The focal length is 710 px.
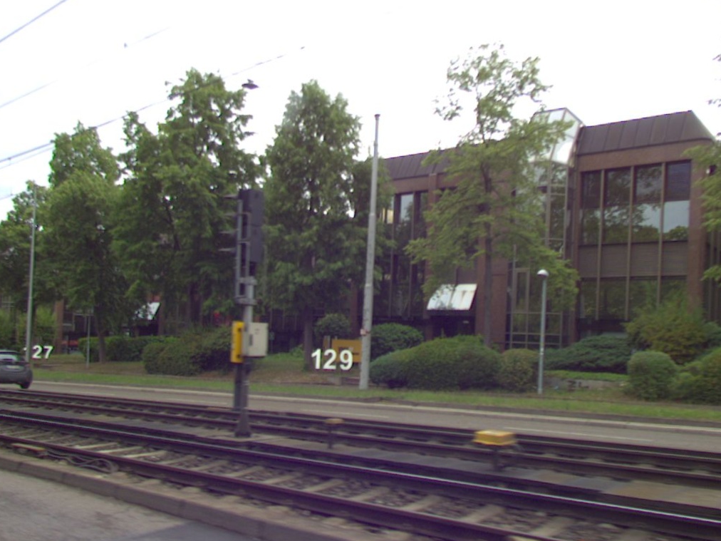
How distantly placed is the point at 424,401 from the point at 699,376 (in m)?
8.31

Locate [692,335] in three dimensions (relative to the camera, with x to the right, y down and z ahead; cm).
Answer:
(1174, 226, 2558)

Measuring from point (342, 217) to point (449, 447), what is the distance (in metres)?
21.5

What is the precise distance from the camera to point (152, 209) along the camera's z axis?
36679mm

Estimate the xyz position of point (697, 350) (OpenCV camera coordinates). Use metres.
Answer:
(12.00, 2.79, 25.62)

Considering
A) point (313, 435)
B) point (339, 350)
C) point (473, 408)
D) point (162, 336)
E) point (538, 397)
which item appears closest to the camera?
point (313, 435)

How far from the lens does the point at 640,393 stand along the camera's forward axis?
22.0 meters

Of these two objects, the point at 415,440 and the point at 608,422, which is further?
the point at 608,422

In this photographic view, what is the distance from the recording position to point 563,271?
26557 millimetres

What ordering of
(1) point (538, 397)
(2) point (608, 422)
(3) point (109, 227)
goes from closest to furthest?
(2) point (608, 422) < (1) point (538, 397) < (3) point (109, 227)

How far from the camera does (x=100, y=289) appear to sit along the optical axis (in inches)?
1673

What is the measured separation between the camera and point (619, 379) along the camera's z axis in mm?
24298

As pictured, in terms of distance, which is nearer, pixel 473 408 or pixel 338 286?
pixel 473 408

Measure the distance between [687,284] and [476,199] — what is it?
922 centimetres

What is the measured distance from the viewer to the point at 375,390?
24.8 m

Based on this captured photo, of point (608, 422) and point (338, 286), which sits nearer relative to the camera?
point (608, 422)

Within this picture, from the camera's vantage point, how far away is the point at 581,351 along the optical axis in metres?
28.5

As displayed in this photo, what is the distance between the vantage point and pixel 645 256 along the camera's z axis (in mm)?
30696

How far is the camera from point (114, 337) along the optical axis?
5285 centimetres

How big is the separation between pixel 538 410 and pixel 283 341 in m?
38.0

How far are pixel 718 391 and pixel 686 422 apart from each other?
480 cm

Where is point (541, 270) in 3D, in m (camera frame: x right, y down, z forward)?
(6.94, 0.04, 27.77)

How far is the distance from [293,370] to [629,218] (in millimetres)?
16454
